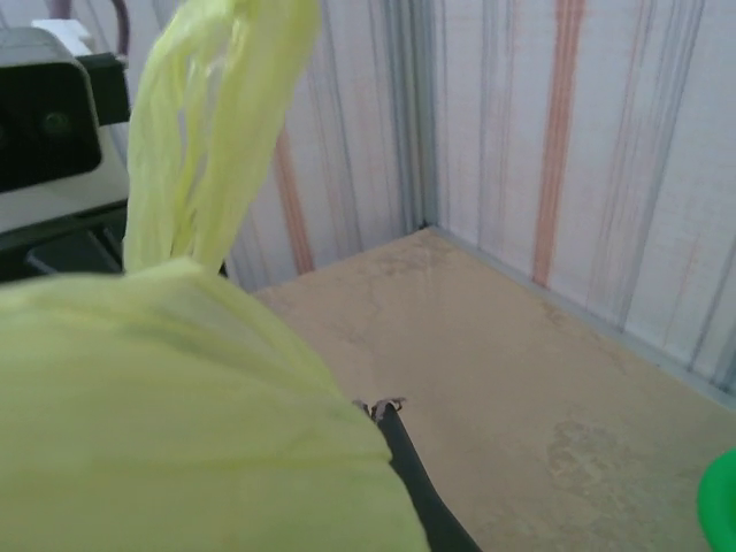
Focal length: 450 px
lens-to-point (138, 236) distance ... 11 centimetres
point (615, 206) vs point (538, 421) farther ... point (615, 206)
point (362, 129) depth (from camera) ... 79 centimetres
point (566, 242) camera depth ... 62 centimetres
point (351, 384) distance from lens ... 54 centimetres
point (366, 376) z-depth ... 55 centimetres
